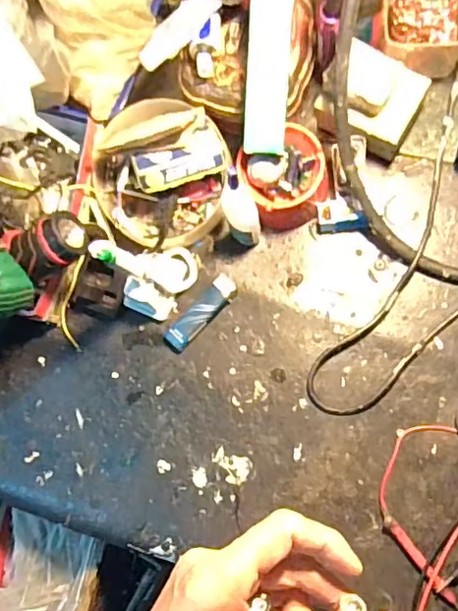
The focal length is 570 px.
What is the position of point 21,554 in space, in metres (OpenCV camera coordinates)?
(-0.234, 0.280, 0.626)

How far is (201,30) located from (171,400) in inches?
13.00

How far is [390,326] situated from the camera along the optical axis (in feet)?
1.731

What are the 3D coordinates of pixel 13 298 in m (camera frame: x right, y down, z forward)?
(-0.177, -0.004, 0.479)

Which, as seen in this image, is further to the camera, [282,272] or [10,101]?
[282,272]

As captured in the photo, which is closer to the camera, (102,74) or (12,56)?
(12,56)

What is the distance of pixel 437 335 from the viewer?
0.520 meters

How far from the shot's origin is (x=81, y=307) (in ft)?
1.871

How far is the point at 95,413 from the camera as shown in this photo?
558 millimetres

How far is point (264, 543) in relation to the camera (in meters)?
0.276

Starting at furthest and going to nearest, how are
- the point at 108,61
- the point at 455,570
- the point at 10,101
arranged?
1. the point at 108,61
2. the point at 455,570
3. the point at 10,101

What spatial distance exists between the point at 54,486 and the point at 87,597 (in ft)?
0.477

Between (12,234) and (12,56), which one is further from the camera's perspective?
(12,234)

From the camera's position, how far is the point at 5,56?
379 mm

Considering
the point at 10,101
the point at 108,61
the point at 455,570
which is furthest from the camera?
the point at 108,61

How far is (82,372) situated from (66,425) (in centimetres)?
5.5

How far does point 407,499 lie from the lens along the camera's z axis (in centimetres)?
50.2

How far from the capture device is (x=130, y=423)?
1.798 feet

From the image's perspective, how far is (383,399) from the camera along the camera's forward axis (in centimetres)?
51.8

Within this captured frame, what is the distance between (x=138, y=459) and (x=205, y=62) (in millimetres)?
365

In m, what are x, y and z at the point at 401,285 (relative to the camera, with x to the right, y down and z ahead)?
(0.161, -0.017, 0.527)

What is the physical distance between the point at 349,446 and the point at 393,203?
0.235 meters

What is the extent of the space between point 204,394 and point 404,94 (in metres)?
0.323
